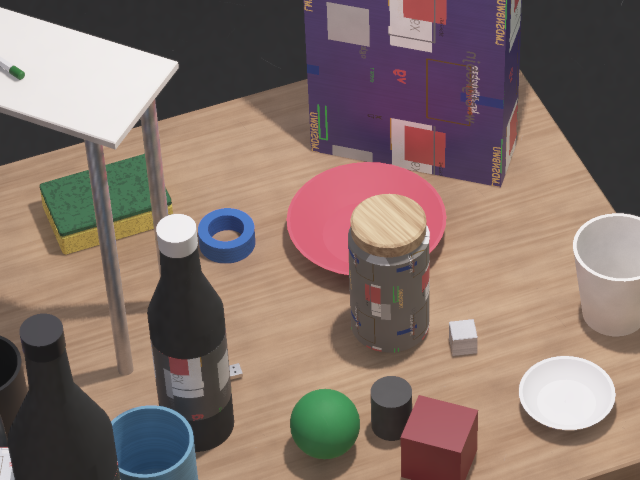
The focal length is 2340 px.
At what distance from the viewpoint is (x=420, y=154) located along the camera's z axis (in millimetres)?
2107

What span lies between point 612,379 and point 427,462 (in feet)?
0.627

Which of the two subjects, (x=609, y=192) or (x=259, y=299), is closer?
(x=259, y=299)

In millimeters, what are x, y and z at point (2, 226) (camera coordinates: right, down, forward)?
(-284, -12, 2093)

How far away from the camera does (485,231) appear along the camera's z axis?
206.9 centimetres

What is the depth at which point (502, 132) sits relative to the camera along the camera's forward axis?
2.056 metres

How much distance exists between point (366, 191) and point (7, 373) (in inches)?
14.78

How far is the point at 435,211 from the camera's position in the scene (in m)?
2.061

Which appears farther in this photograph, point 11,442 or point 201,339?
point 201,339

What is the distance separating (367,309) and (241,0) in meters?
1.616

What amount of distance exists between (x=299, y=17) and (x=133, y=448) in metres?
1.672

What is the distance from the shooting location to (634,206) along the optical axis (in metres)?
3.167

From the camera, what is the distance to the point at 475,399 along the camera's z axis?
6.353 ft

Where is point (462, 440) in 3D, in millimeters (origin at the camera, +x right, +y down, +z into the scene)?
(112, 158, 1842)

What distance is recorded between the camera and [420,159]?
2111 mm

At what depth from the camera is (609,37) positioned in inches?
134.10

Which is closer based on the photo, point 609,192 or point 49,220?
point 49,220
